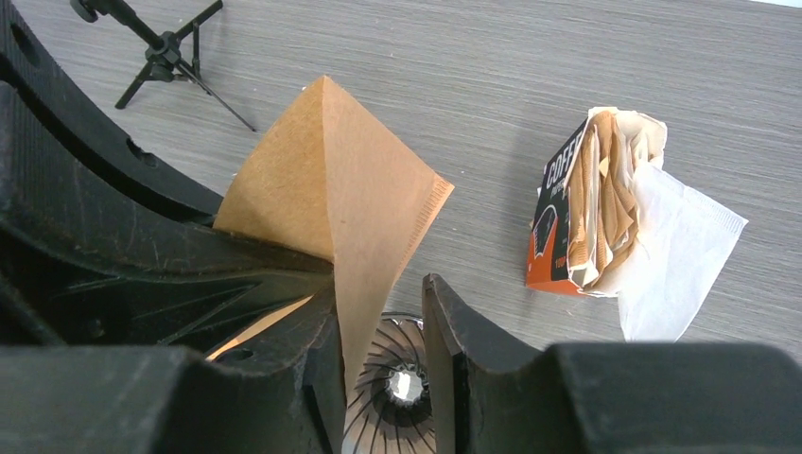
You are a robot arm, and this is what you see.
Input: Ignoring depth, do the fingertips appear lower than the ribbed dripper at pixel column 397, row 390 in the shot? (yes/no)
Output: No.
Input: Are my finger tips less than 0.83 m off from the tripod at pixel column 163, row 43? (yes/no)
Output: yes
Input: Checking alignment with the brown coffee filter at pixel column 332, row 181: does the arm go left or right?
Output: For the brown coffee filter at pixel column 332, row 181, it's left.
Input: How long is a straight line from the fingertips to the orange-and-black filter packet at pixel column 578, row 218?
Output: Something like 19.6 cm.
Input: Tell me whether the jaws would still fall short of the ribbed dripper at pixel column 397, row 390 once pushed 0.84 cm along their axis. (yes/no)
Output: yes
